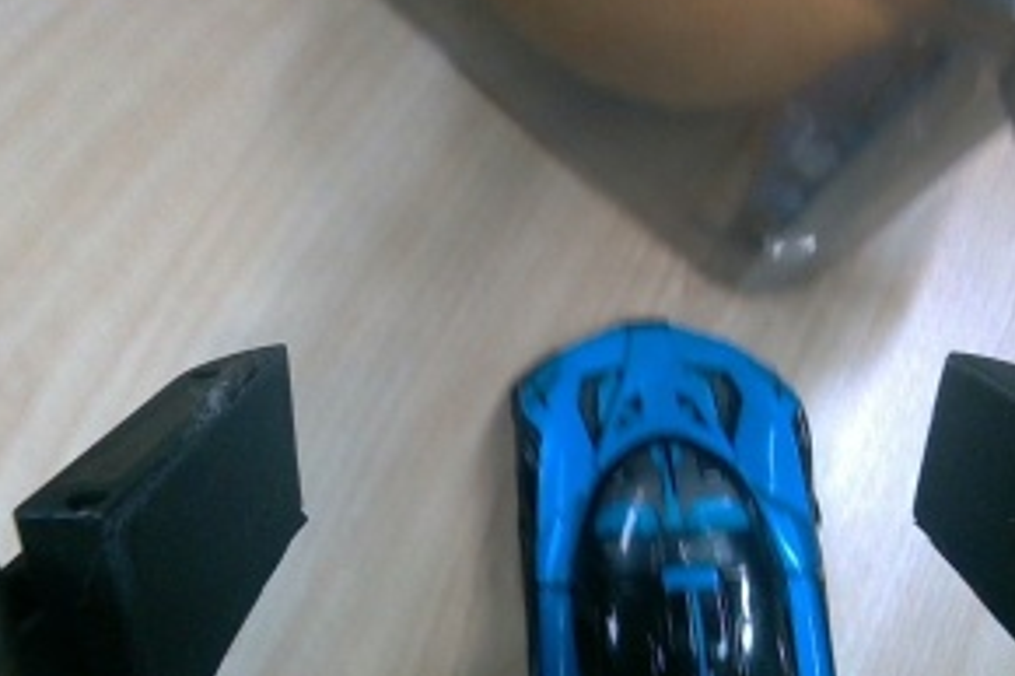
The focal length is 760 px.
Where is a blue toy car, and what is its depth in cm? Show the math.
Location: (680, 653)
Endpoints: (526, 565), (816, 546)
Size in pixels = √((816 - 526)² + (565 - 546)²) = 291 px
Real size ≈ 6.4 cm
Distance from the camera = focal length × real size / size in pixels = 760 × 6.4 / 291 = 16.7 cm
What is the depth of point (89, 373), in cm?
19.7
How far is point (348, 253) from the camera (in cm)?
20.8
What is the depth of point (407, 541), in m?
0.186
